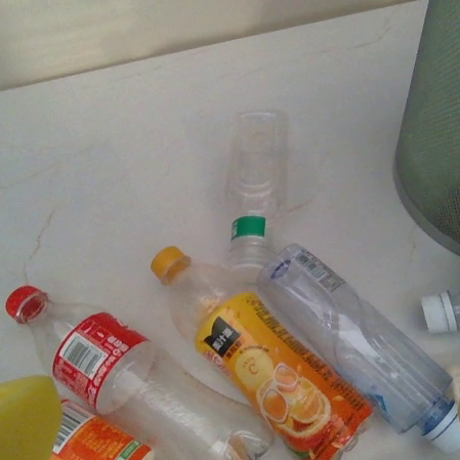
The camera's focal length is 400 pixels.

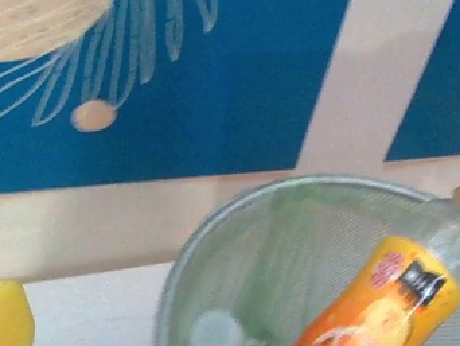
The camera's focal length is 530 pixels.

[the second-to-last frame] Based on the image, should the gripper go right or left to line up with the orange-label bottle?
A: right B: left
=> A
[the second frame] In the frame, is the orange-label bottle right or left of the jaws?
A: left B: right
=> B
